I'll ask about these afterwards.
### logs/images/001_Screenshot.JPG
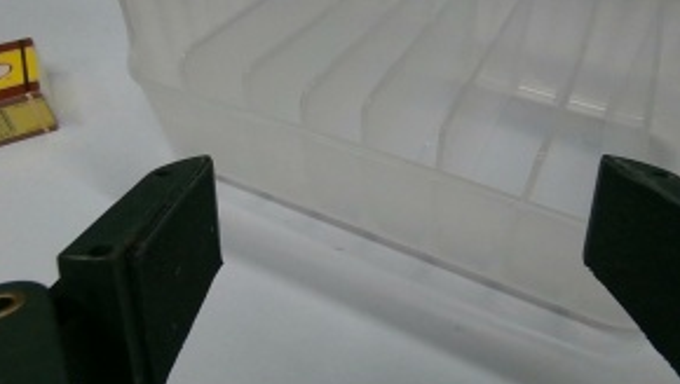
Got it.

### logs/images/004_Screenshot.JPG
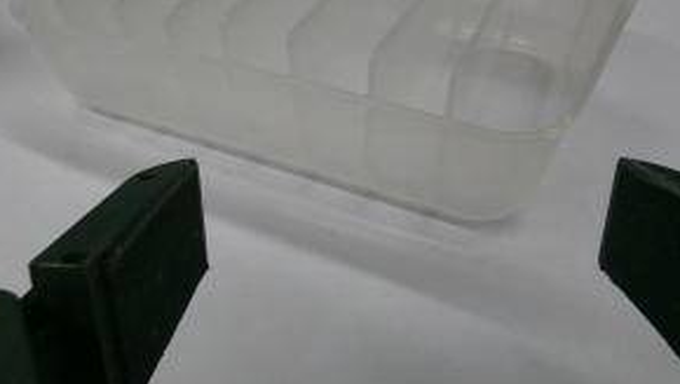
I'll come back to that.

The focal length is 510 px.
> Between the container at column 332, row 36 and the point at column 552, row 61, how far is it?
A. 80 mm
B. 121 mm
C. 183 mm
B
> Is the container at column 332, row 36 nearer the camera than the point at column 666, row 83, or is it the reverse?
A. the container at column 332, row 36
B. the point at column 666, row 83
A
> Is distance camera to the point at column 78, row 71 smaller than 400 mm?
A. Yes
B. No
A
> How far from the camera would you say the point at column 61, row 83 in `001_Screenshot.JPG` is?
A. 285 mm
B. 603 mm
A
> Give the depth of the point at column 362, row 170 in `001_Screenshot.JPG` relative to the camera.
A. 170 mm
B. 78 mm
A
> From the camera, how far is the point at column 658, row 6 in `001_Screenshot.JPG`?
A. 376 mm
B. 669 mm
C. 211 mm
C
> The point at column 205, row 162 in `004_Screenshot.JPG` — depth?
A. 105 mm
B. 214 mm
B
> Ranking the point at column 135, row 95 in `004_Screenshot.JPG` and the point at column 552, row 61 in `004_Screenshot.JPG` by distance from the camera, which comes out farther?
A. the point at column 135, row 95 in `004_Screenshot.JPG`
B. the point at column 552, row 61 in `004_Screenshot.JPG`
B
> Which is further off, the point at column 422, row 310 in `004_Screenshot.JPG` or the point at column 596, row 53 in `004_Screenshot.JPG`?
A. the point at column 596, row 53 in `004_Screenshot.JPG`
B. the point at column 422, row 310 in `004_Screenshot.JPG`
B
